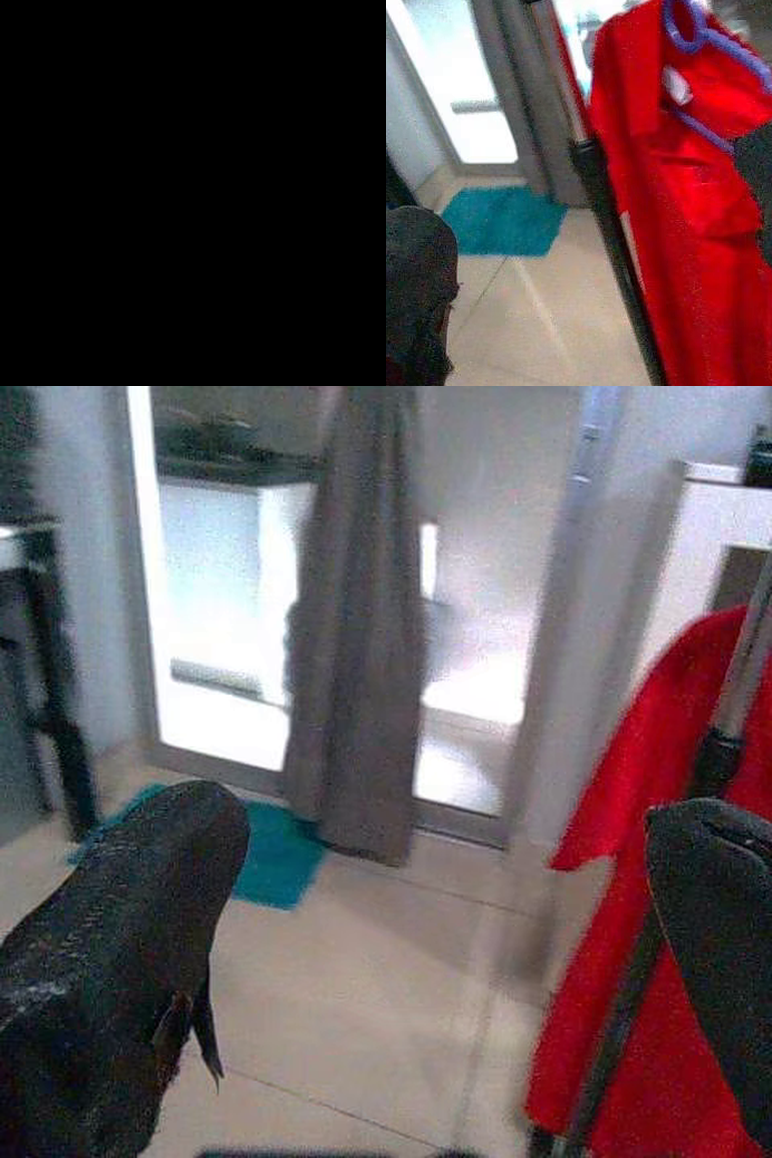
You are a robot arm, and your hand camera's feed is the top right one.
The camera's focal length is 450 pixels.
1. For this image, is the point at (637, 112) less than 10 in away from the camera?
No.
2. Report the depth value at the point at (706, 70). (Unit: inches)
Approx. 12.5 in.
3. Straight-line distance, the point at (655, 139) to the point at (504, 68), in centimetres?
Approx. 86.9 cm.
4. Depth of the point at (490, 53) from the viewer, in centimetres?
Approx. 115.6 cm.
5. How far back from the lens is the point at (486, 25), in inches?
Approx. 43.4 in.
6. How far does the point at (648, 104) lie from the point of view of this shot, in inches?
Approx. 13.2 in.
